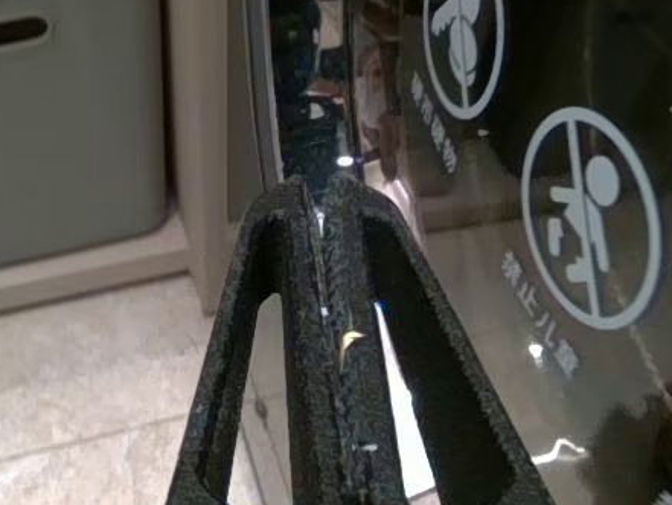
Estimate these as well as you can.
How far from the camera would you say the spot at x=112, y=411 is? roughly 0.819 metres
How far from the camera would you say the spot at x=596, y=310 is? roughly 0.247 metres
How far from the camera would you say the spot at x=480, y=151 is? roughly 0.286 metres
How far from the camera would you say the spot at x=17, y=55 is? roughly 0.673 metres
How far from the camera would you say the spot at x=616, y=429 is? roughly 0.249 metres
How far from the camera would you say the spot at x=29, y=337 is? roughly 0.853 metres
